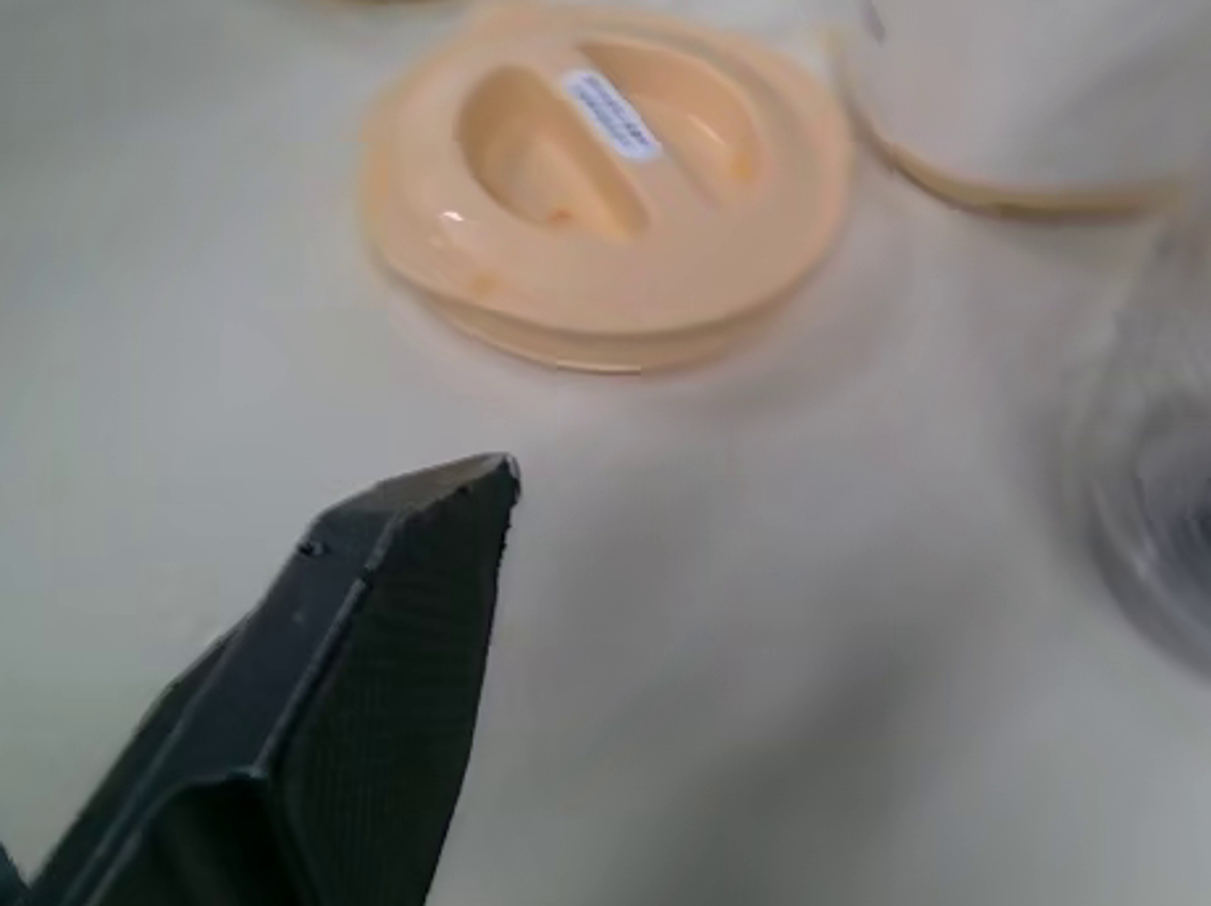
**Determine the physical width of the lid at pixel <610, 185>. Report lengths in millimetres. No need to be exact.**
approx. 126 millimetres

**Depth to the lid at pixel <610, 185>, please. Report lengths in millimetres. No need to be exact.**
approx. 272 millimetres

